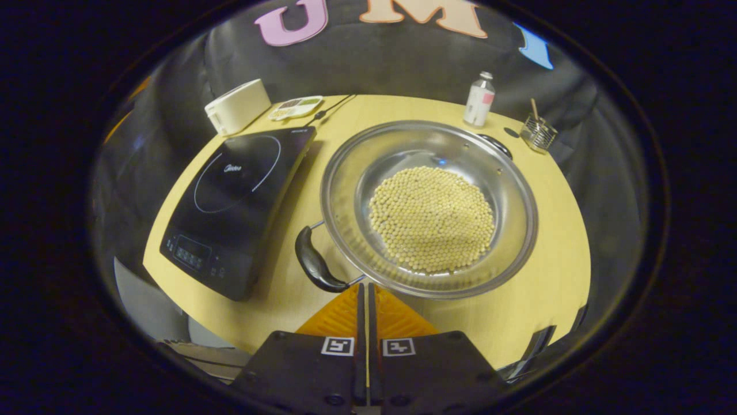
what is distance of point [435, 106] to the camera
46.7 cm or so.
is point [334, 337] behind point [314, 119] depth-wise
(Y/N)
N
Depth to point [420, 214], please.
Around 25.9 cm.
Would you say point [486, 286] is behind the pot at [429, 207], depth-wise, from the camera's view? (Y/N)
N
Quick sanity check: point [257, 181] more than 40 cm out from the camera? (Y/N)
N
